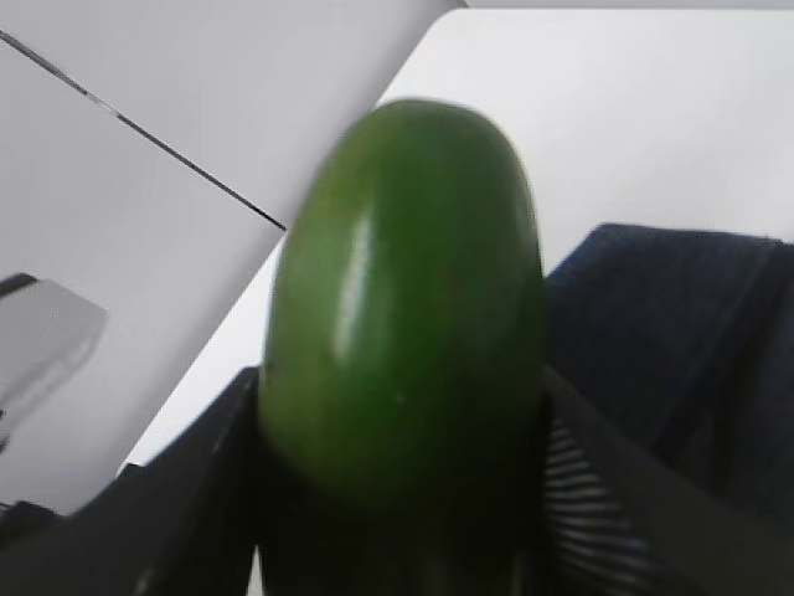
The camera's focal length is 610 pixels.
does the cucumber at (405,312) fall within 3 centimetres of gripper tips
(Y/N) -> N
